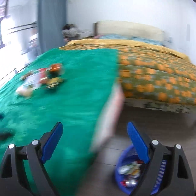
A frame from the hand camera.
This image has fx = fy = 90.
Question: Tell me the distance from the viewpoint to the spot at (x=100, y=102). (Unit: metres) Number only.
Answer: 0.212

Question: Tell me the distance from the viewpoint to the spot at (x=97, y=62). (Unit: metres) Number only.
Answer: 0.451

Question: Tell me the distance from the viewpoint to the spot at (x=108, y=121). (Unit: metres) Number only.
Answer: 0.184

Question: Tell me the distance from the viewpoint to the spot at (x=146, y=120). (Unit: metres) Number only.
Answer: 0.713

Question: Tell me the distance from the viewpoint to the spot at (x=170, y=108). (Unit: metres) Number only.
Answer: 0.537

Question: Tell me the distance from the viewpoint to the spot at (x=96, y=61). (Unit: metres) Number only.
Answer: 0.468

